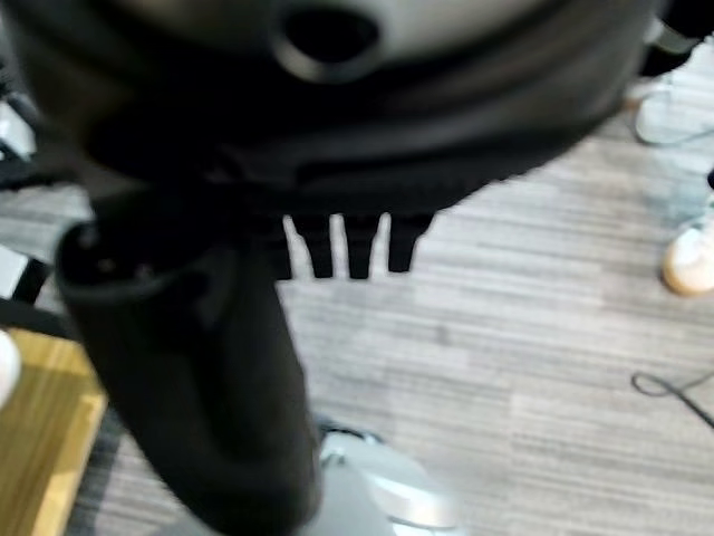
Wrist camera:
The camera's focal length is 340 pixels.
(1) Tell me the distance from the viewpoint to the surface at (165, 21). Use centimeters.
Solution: 3.8 cm.
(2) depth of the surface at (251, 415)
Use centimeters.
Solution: 6.8 cm.
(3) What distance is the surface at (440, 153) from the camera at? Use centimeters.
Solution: 5.0 cm.
